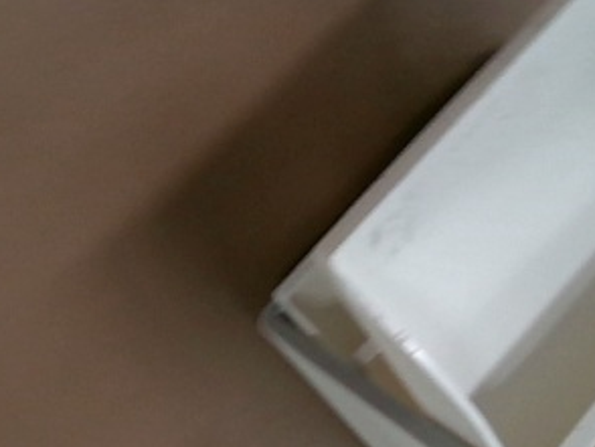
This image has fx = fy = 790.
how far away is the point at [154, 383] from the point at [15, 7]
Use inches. 9 in.
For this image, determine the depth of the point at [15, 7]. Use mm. 356 mm.
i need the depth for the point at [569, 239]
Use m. 0.44 m.
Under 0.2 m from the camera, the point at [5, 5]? No.
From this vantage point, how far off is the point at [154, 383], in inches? 19 in.
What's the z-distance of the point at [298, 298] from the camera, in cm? 49 cm.
